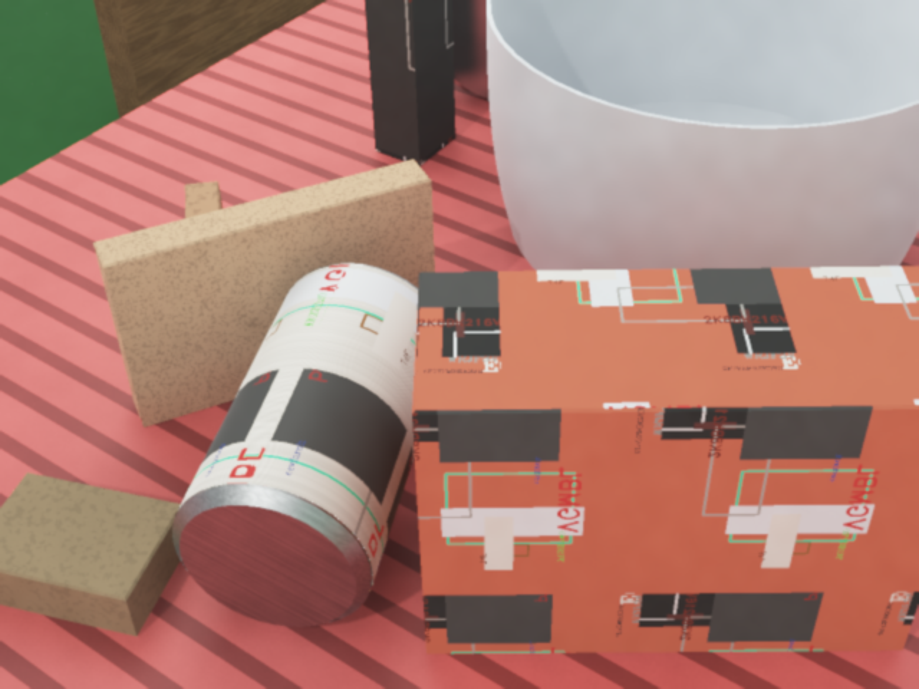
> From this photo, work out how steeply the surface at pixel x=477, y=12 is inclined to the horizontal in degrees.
Approximately 90°.
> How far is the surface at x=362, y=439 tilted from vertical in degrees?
Approximately 47°.
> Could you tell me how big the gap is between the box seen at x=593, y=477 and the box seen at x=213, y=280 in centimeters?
Approximately 8.8 centimetres.
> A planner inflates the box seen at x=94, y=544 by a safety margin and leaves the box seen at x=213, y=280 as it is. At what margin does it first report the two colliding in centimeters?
Approximately 4.8 centimetres.
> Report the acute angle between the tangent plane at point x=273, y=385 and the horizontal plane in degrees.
Approximately 20°.
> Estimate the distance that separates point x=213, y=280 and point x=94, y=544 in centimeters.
Approximately 10.5 centimetres.
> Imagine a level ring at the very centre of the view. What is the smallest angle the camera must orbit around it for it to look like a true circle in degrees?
Approximately 50°.
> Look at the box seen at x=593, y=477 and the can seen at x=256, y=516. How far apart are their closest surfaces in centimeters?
Approximately 0.4 centimetres.
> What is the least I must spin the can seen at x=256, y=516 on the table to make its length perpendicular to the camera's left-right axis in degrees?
Approximately 13°.
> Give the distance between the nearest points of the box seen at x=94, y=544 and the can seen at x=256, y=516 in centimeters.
Approximately 1.2 centimetres.
